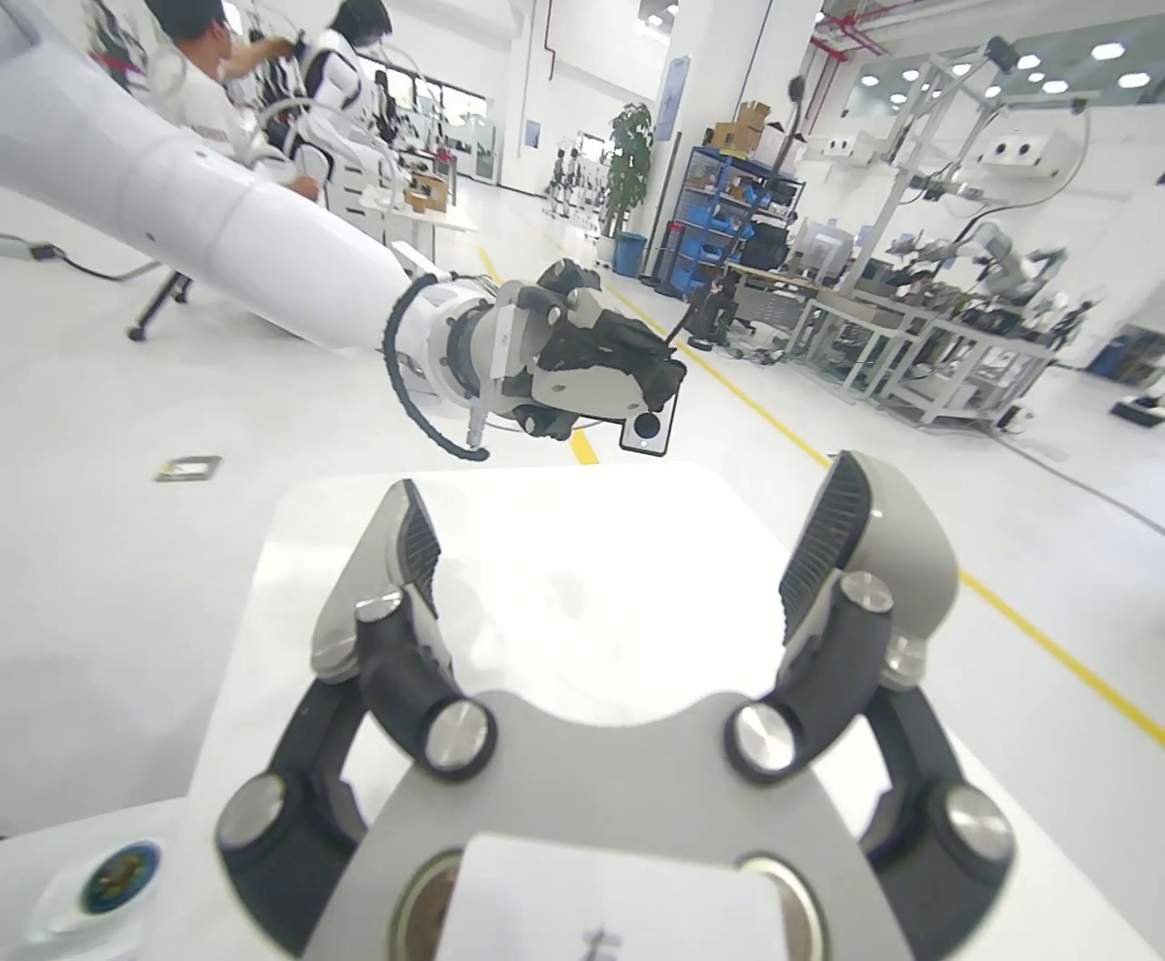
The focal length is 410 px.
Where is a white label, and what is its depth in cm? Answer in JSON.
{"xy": [523, 899], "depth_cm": 4.2}
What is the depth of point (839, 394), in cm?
352.4
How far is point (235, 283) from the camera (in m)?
0.263
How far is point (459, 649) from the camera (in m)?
0.346
